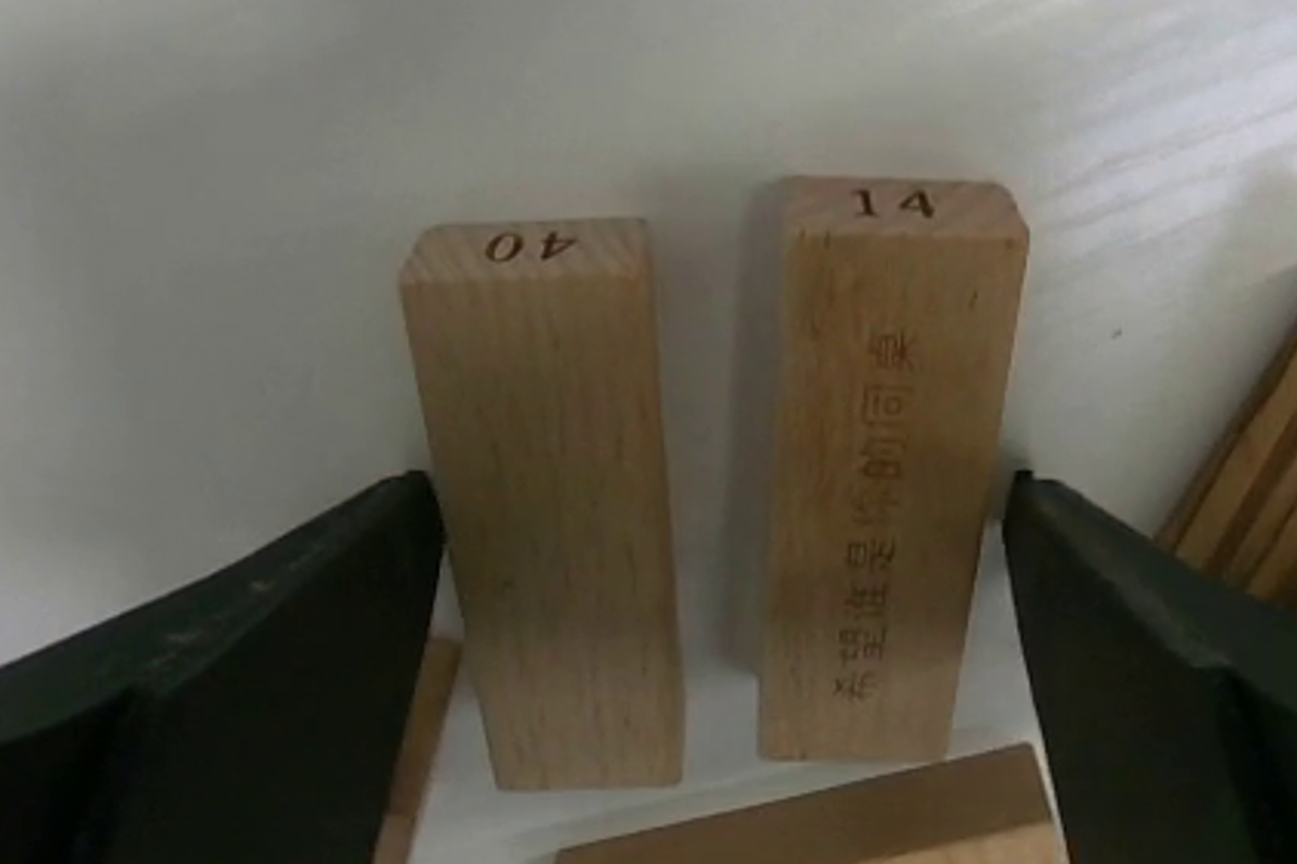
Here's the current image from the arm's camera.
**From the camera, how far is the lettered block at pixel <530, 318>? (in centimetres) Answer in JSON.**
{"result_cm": 12}

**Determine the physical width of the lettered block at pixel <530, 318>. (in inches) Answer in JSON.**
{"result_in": 1}

